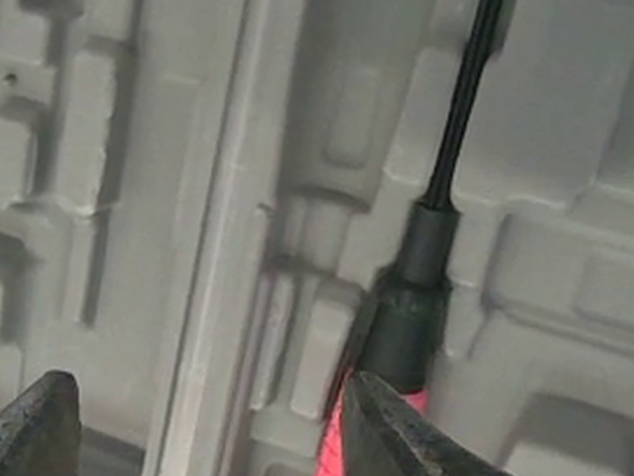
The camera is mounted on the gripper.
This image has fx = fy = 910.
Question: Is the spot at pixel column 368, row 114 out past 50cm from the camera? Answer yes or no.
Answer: no

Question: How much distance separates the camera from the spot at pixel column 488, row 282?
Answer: 21.0cm

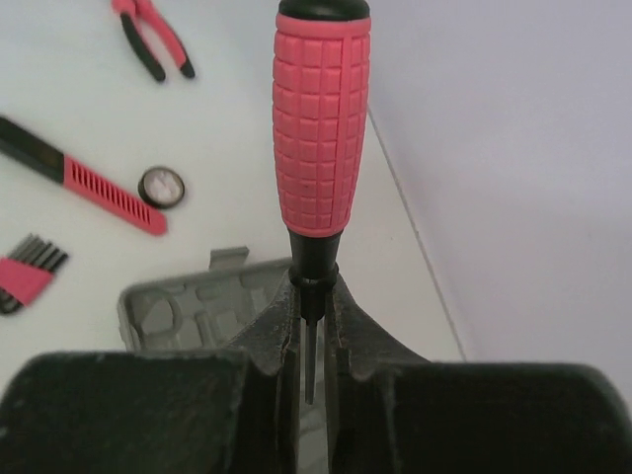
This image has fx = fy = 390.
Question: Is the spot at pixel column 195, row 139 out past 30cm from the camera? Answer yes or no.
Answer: yes

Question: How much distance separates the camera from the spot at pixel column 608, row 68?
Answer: 46.8cm

